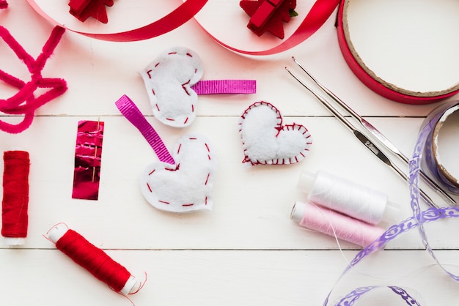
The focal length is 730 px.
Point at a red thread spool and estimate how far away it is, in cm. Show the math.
Location: (93, 259)
Opposite edges: (51, 228), (136, 291)
Apparent span = √((136 − 51)² + (291 − 228)²) = 106 px
True span ≈ 6.2 cm
Depth = focal length × true span / apparent span = 730 × 6.2 / 106 = 42.7 cm
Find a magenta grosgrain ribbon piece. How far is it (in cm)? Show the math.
Location: (144, 128)
Opposite edges: (120, 97), (173, 164)
Apparent span = √((173 − 120)² + (164 − 97)²) = 85 px
True span ≈ 5.1 cm
Depth = focal length × true span / apparent span = 730 × 5.1 / 85 = 43.8 cm
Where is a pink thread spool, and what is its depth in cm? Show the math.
Location: (335, 224)
Opposite edges: (292, 210), (378, 237)
Apparent span = √((378 − 292)² + (237 − 210)²) = 90 px
True span ≈ 5.3 cm
Depth = focal length × true span / apparent span = 730 × 5.3 / 90 = 43.0 cm
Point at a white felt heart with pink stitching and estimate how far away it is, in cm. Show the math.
Location: (174, 86)
Opposite edges: (171, 125), (175, 47)
Apparent span = √((175 − 171)² + (125 − 47)²) = 78 px
True span ≈ 4.7 cm
Depth = focal length × true span / apparent span = 730 × 4.7 / 78 = 44.0 cm
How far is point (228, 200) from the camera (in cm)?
44.3
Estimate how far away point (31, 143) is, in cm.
44.7
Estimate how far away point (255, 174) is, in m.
0.445
